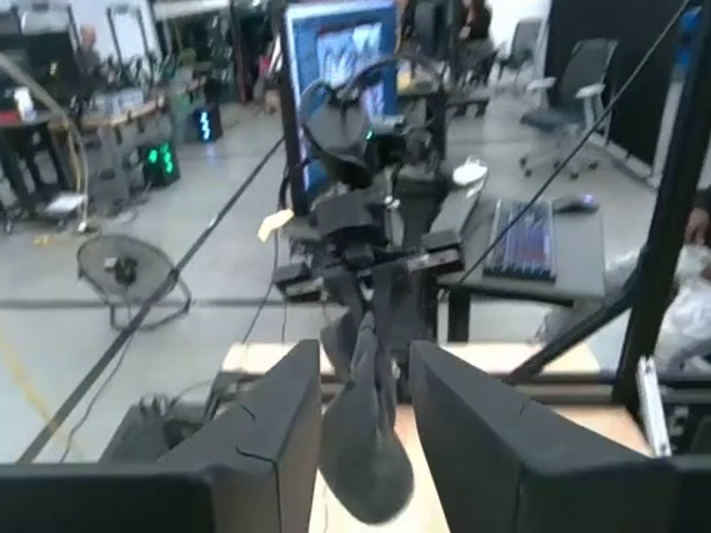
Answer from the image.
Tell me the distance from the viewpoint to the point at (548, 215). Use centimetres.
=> 137 cm
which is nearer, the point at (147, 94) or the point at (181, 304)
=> the point at (181, 304)
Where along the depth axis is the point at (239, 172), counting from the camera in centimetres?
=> 527 cm
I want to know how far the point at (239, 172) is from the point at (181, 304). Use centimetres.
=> 271 cm
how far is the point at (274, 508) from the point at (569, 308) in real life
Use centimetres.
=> 114 cm
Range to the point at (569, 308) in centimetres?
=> 109 cm
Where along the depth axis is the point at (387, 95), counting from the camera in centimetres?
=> 156 cm
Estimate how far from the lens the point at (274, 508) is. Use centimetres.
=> 6 cm
